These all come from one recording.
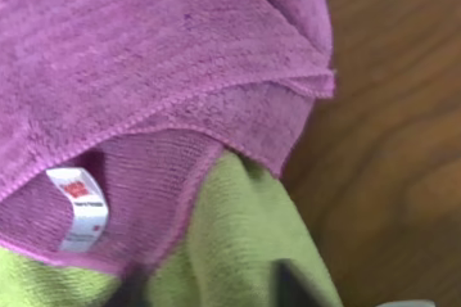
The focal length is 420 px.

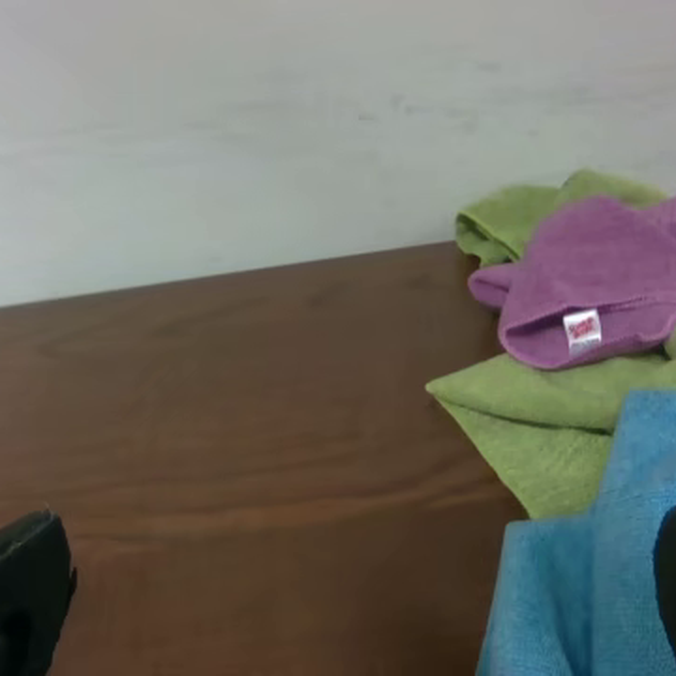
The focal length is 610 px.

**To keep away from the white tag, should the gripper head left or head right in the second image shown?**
Left

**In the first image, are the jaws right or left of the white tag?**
Right

